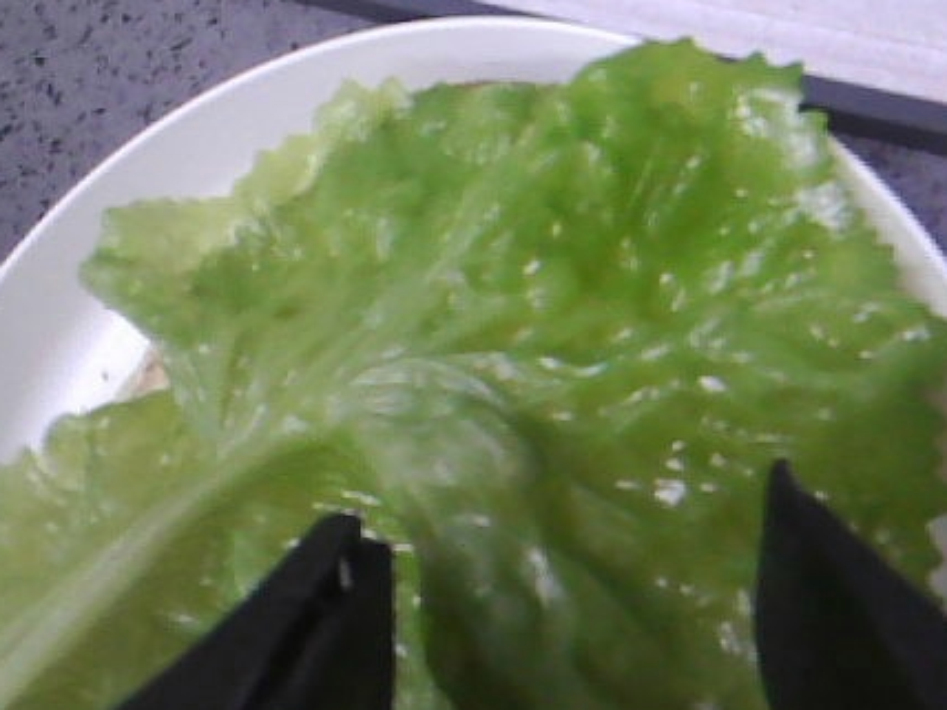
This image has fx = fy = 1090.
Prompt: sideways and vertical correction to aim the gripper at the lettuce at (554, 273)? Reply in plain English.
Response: I'd say 2 millimeters left and 19 millimeters up.

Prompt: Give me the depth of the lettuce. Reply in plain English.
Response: That's 153 millimeters.

